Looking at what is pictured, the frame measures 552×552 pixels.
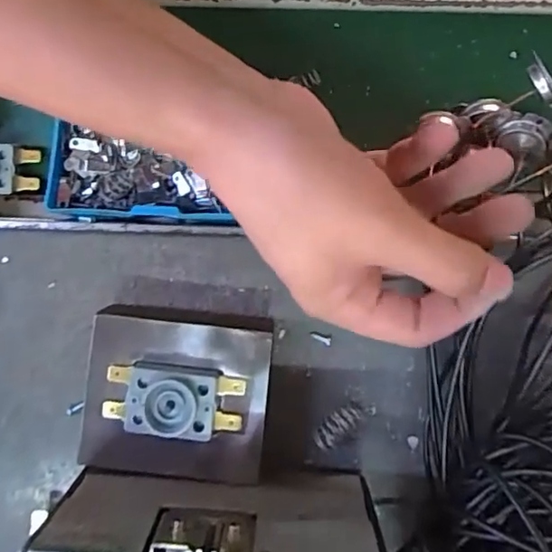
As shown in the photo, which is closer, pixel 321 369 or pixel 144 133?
pixel 144 133

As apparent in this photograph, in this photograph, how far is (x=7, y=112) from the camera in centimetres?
31.4

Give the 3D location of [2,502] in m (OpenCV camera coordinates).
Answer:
(-0.131, 0.104, 0.303)

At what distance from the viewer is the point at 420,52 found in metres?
0.302

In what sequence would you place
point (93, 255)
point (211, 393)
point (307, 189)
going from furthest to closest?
point (93, 255) → point (211, 393) → point (307, 189)

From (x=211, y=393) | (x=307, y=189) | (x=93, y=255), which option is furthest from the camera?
(x=93, y=255)

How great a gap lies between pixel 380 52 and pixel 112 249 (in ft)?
0.586

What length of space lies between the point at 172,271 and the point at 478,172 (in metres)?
0.150

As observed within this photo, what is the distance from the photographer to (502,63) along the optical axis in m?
0.305

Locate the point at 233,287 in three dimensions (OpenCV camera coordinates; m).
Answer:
(-0.021, 0.003, 0.289)

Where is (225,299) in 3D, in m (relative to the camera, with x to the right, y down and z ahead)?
(-0.025, 0.010, 0.290)

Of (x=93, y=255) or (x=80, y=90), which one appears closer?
(x=80, y=90)

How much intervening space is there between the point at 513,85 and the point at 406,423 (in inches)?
7.29

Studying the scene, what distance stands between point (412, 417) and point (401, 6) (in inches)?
8.44

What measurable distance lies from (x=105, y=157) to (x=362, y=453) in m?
0.196

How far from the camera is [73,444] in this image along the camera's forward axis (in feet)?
0.979

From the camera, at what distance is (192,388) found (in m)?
0.260

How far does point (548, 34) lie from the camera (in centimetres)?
30.5

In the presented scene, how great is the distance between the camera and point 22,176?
12.24 inches

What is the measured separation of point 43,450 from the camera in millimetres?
300

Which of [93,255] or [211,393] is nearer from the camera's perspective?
[211,393]

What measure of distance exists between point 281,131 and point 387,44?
0.488 ft

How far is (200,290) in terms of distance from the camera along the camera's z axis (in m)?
0.289
